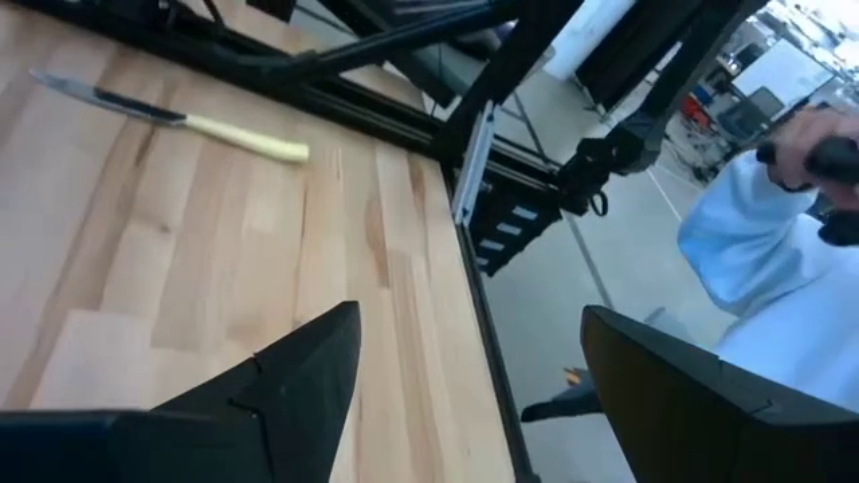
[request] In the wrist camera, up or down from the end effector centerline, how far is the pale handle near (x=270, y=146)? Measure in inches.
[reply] up: 0.1 in
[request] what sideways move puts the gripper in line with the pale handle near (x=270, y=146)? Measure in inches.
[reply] left: 6.6 in
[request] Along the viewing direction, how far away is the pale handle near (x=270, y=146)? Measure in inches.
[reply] 16.3 in
